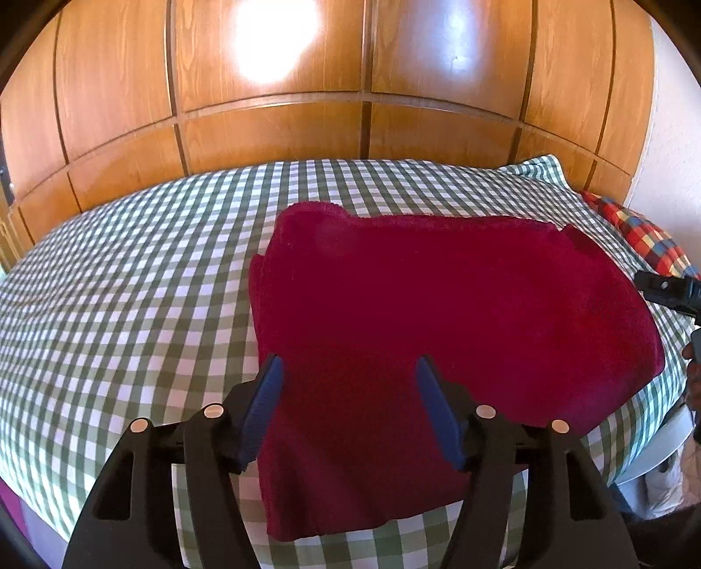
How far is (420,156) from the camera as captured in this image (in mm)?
521

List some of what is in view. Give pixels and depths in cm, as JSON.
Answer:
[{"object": "green-and-white checked bed cover", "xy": [132, 285], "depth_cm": 21.8}, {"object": "crimson fleece garment", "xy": [438, 315], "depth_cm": 19.6}, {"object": "wooden panelled wardrobe", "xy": [351, 88], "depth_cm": 40.4}]

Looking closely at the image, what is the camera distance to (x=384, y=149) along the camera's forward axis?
19.86 inches

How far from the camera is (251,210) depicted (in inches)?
12.53

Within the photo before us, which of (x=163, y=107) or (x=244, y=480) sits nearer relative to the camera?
(x=244, y=480)

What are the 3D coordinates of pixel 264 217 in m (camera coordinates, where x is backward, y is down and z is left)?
(-0.303, -0.089, 0.100)

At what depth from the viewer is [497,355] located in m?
0.17

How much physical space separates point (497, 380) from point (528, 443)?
0.363 ft

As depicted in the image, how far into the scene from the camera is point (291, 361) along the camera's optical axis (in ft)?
0.54

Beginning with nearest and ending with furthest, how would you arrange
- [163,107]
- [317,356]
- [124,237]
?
[317,356] → [124,237] → [163,107]

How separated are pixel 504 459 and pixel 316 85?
0.56 meters

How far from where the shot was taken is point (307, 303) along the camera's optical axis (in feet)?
0.65

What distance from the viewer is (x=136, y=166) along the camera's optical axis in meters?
0.41

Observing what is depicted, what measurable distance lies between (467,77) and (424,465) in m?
0.64

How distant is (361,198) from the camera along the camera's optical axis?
0.35 meters

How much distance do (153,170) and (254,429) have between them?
24.37 inches

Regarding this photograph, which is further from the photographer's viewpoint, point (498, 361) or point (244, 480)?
point (498, 361)

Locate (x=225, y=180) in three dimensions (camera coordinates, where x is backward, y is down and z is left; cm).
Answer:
(-38.4, -18.4, 20.4)
